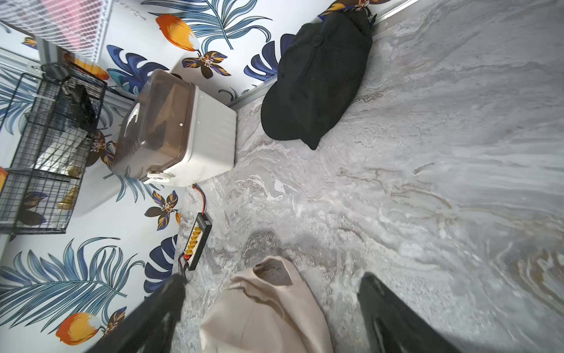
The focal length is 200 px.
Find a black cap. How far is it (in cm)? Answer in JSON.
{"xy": [322, 66], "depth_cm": 28.5}
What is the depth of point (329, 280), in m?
0.293
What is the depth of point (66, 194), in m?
0.440
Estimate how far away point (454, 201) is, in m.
0.215
